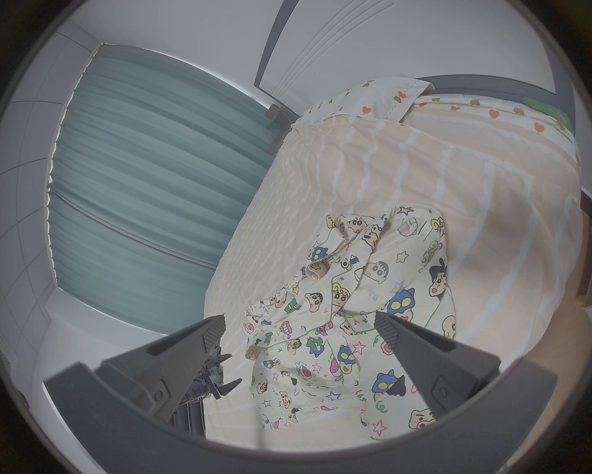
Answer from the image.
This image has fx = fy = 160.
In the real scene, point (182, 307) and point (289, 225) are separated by 224 cm, point to point.
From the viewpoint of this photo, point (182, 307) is 182 cm away.
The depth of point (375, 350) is 19 cm.
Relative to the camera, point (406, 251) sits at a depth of 22 cm.
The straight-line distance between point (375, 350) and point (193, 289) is 218 cm.
